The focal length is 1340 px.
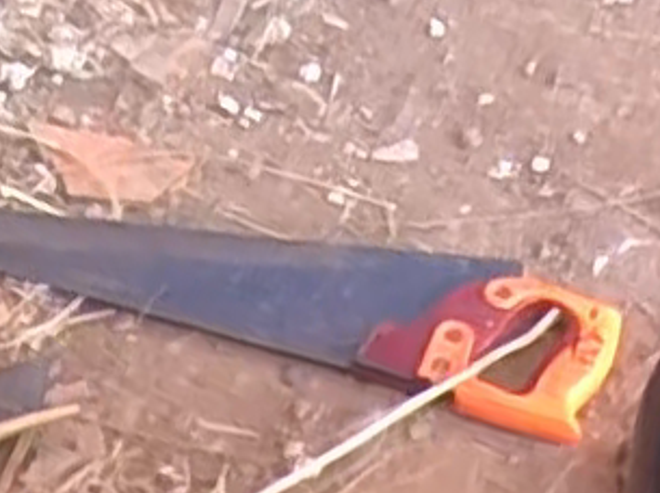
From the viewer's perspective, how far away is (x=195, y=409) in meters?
0.879

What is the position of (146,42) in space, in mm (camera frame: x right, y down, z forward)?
(-162, -180, 1174)

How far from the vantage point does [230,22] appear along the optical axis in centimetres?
121.9

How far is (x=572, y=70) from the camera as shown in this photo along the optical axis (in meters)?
1.188

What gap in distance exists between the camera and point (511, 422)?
886 millimetres

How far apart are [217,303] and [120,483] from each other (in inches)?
6.02

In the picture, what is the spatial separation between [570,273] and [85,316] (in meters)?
0.357

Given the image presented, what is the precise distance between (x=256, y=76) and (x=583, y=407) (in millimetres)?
446

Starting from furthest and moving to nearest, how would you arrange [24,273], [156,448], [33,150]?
1. [33,150]
2. [24,273]
3. [156,448]

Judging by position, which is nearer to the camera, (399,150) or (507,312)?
(507,312)

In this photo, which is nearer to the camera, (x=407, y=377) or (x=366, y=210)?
(x=407, y=377)

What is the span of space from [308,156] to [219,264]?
0.596 feet

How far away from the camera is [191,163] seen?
1.052 m

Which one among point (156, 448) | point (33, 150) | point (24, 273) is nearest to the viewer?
point (156, 448)

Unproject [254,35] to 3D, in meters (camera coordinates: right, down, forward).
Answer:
(-0.068, -0.189, 1.201)

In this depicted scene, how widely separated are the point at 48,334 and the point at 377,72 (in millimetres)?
416

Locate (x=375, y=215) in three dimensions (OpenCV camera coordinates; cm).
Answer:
(3.5, -2.4, 103.0)

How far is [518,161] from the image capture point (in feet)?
3.573

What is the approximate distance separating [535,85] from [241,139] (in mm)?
269

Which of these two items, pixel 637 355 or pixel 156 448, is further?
pixel 637 355

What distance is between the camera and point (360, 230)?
1.012 m

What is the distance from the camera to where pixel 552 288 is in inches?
36.98

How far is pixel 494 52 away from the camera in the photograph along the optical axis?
119.1 centimetres
